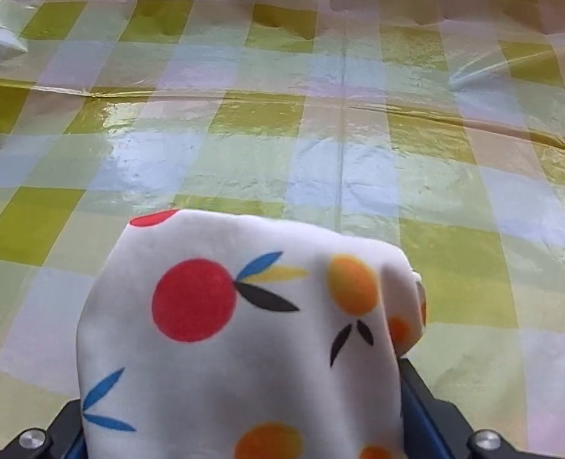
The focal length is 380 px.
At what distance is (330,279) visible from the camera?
0.259 ft

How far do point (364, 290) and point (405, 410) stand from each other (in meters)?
0.034

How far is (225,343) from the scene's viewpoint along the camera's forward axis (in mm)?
72

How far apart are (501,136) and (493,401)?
0.609ft

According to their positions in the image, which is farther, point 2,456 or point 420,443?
point 420,443

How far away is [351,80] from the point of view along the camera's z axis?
26.2 centimetres

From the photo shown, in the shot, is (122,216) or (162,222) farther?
(122,216)

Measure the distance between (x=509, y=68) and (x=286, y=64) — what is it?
0.189 m

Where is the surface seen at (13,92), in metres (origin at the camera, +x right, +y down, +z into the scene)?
(-0.221, -0.122, 0.245)

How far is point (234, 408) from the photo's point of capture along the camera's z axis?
0.226 ft

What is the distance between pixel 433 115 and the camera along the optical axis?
0.785 feet

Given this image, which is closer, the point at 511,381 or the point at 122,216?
the point at 511,381

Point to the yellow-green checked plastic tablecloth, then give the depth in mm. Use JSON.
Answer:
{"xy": [317, 94], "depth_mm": 252}

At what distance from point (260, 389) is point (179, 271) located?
0.030 meters

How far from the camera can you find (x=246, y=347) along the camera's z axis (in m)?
0.072

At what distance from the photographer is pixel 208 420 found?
0.223 feet

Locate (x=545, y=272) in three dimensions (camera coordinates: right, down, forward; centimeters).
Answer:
(13.2, 1.8, 15.6)

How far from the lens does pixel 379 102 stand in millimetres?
246
